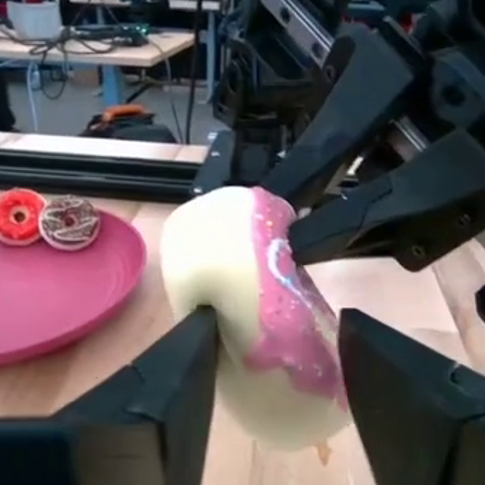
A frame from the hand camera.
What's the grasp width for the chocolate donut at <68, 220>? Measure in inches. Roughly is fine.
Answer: Close to 2 in.
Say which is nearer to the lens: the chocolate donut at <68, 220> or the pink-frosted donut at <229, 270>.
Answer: It looks like the pink-frosted donut is nearer.
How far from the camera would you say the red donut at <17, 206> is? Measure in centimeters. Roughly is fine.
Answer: I'd estimate 40 cm.
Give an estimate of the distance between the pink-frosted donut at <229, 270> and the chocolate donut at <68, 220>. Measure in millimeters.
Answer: Looks like 314 mm.
